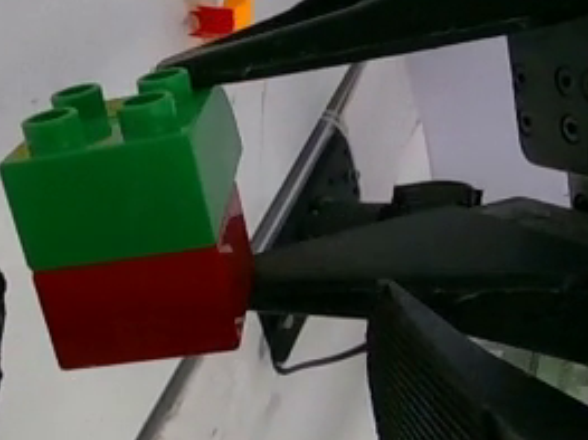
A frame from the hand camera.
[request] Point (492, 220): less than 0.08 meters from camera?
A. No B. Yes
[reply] A
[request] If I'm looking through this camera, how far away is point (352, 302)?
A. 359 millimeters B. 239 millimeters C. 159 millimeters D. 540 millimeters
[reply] C
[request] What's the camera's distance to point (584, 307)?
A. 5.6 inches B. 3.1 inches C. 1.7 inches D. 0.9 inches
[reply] A
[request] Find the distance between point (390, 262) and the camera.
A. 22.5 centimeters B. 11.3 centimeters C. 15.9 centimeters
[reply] C
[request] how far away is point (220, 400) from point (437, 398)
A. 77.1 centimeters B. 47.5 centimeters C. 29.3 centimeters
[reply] B
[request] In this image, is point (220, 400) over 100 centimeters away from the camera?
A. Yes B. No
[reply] B
